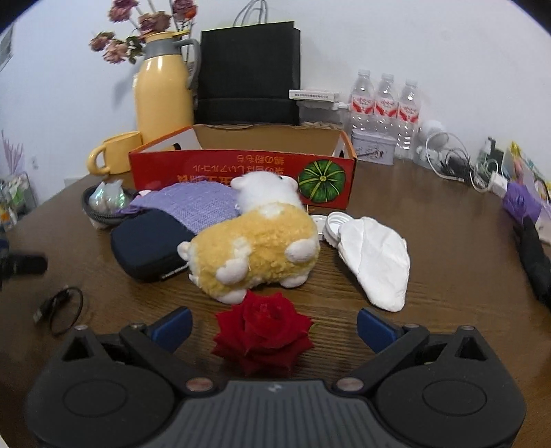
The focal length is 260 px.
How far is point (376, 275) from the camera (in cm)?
19.8
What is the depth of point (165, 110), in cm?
45.6
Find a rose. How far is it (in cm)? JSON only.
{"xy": [262, 333], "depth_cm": 11.8}
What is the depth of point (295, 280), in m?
0.196
